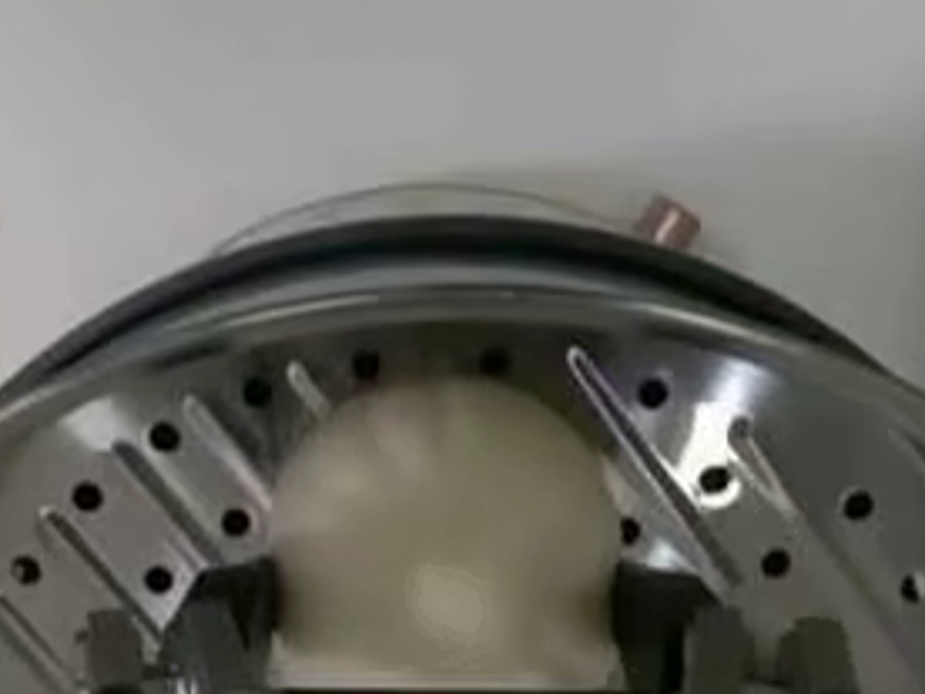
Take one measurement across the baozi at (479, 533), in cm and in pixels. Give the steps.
Actual span ≈ 7.4 cm
Opposite edges: (269, 533), (618, 533)
Apparent span = 618 - 269 = 349 px
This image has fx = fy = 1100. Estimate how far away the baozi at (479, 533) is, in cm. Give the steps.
Distance from the camera = focal length × actual span / apparent span = 1100 × 7.4 / 349 = 23.3 cm
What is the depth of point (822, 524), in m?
0.248
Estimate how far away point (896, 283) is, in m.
0.383
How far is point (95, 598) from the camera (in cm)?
25.3
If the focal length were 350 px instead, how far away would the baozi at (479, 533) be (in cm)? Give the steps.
Distance from the camera = focal length × actual span / apparent span = 350 × 7.4 / 349 = 7.4 cm
